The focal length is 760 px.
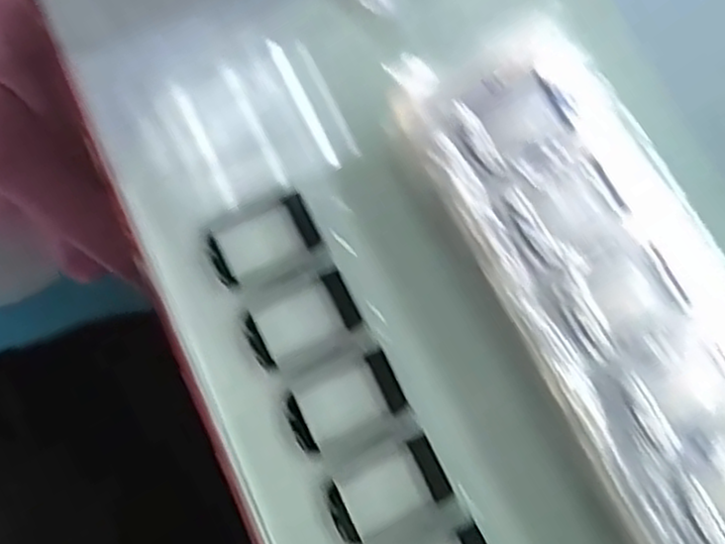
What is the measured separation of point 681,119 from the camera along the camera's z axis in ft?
1.882

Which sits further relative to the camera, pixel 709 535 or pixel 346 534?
pixel 346 534

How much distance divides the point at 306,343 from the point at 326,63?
14.4cm

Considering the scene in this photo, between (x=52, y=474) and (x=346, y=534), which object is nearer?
(x=346, y=534)

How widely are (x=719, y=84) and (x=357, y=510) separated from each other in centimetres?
42.1

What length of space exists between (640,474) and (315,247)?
6.50 inches

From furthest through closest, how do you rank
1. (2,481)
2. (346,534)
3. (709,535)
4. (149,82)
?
1. (2,481)
2. (149,82)
3. (346,534)
4. (709,535)

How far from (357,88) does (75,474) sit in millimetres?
345

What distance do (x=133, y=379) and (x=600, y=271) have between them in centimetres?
37.3

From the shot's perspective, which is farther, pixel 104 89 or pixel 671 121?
pixel 671 121

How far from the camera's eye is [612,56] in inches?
22.45

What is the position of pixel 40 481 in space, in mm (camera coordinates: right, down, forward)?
(-222, 142, 538)

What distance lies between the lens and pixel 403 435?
0.343 metres

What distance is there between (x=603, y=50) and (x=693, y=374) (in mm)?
346

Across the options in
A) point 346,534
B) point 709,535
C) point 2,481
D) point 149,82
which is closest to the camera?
point 709,535

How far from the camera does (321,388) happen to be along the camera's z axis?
0.344m

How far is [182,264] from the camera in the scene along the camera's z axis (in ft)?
1.153

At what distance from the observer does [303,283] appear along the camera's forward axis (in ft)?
1.159

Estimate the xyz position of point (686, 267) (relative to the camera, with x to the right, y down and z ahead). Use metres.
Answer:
(0.129, -0.003, 0.305)

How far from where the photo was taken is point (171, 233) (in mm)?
355

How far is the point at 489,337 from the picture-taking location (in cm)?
38.6

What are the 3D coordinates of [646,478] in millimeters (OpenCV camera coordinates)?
(104, 74, 292)

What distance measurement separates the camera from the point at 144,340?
0.563m
